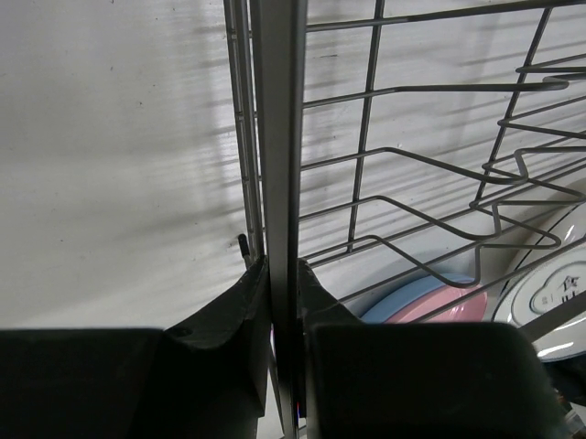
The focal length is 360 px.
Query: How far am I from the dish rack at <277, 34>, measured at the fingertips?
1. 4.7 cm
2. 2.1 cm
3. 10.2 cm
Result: 3. 10.2 cm
